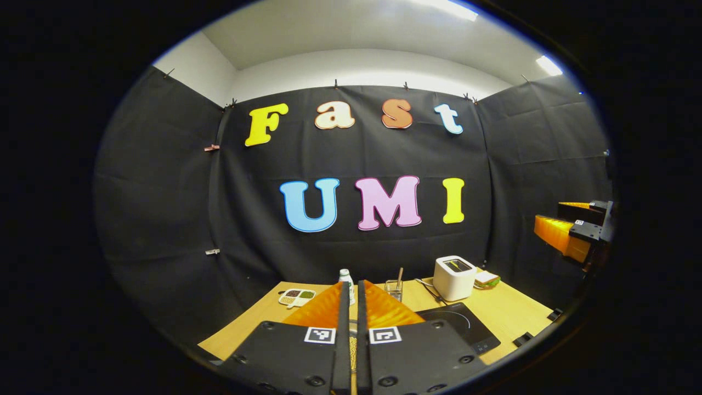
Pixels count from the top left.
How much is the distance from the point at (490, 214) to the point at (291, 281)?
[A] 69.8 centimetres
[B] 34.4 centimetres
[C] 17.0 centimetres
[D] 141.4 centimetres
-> D
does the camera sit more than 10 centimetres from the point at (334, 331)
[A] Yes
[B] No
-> B
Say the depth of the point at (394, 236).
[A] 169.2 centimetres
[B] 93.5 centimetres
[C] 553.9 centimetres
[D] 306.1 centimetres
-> B
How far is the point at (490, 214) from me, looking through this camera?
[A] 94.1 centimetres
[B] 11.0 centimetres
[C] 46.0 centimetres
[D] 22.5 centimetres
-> A
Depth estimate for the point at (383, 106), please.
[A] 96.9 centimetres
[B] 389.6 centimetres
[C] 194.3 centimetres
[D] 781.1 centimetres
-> A
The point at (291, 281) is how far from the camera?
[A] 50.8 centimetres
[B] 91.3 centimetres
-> B
